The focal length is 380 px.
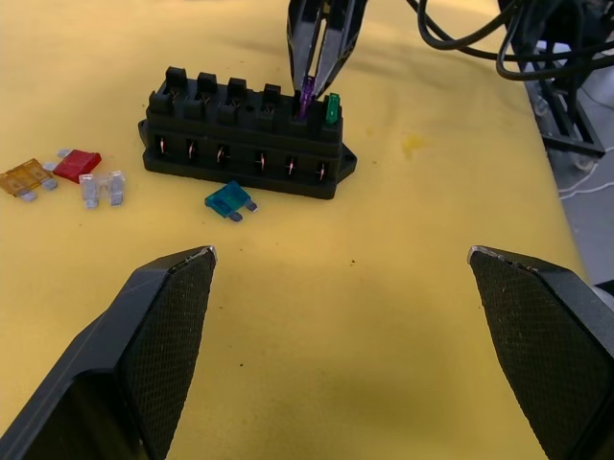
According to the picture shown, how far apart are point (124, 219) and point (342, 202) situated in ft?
0.34

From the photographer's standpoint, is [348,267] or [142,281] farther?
[348,267]

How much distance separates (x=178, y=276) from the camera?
0.08 m

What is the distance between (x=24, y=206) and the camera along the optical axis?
0.536 ft

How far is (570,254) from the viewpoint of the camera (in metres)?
0.19

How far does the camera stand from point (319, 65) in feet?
0.59

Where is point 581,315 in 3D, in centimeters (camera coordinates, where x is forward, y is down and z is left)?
(6.4, 1.6, -4.8)

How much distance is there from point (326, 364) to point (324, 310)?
0.071 feet

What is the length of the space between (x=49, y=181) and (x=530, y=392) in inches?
7.79

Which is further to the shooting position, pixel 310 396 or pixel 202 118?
pixel 202 118

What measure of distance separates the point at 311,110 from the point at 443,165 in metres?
0.09

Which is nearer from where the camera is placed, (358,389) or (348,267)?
(358,389)

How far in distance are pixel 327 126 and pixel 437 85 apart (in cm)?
15.2

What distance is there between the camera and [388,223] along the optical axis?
18.4 cm

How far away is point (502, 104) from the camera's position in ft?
0.91

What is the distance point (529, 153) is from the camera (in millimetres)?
241

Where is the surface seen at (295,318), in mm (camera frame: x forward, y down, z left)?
(143, 35, 4)

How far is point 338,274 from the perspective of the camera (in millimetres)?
160

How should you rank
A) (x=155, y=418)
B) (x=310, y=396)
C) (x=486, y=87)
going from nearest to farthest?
(x=155, y=418), (x=310, y=396), (x=486, y=87)

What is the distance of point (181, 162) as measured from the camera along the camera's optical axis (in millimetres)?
183

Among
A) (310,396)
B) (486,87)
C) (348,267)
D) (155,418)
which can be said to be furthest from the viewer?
(486,87)

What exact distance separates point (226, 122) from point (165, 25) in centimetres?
16.2

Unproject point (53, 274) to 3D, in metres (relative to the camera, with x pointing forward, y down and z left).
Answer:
(0.145, 0.019, 0.098)
